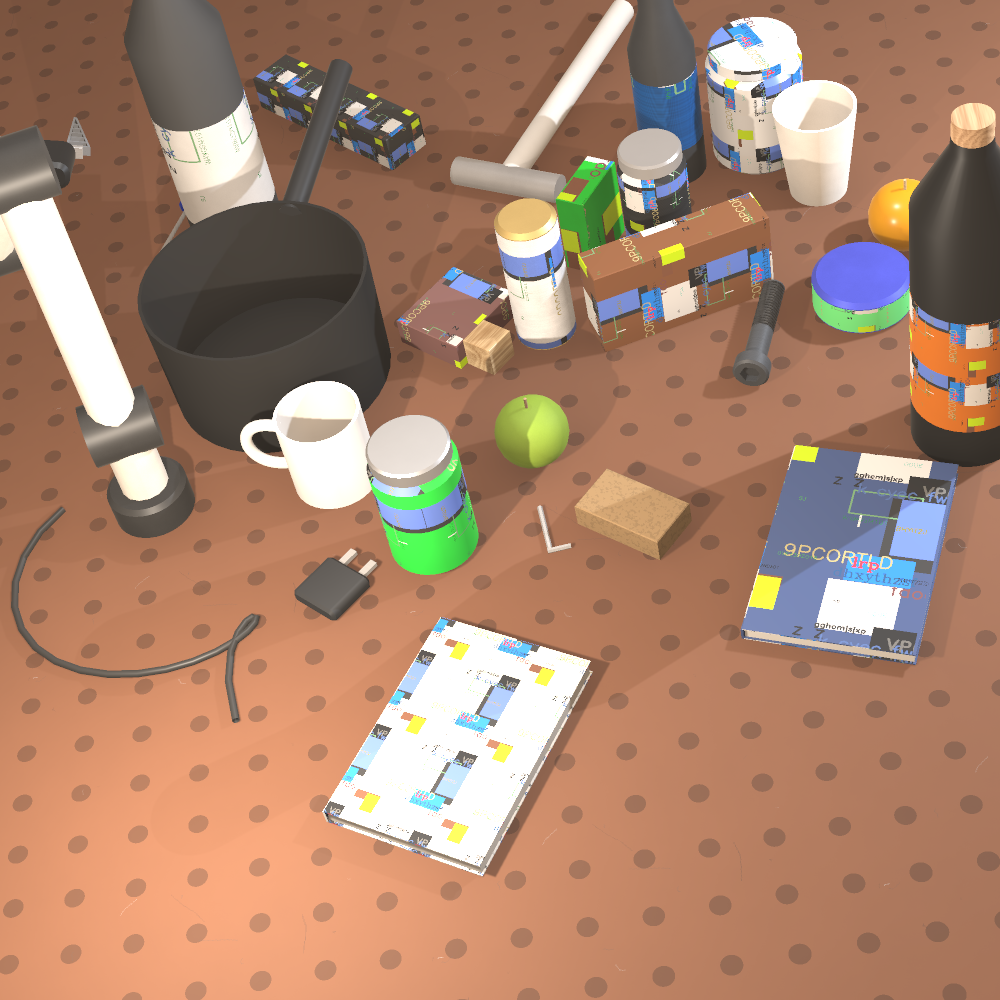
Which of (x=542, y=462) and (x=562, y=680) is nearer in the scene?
(x=562, y=680)

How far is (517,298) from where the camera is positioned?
5.508 ft

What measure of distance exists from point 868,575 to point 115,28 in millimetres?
1138

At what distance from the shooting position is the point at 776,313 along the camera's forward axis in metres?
1.679

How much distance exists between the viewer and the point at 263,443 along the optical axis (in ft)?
5.518

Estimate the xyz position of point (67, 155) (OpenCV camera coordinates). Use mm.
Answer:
(-378, -301, 1720)

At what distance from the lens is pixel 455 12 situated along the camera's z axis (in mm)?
2086

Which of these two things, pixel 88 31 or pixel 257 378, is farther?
pixel 88 31

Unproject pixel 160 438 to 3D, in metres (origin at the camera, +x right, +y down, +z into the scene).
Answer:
(-0.272, -0.049, 1.579)

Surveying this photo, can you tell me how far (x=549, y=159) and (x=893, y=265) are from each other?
0.387m

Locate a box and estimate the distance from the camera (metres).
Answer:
(453, 315), 1.729 metres

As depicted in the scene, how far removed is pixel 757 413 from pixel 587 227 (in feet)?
0.793

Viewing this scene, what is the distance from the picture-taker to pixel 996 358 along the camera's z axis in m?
1.469

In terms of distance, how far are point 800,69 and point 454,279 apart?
36.5 centimetres

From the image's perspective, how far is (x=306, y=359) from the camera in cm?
162.2

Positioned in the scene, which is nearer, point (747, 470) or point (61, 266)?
point (61, 266)

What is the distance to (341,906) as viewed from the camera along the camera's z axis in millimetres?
1380

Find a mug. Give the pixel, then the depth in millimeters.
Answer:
(323, 462), 1594 millimeters

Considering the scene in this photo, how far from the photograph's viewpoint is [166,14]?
5.533ft
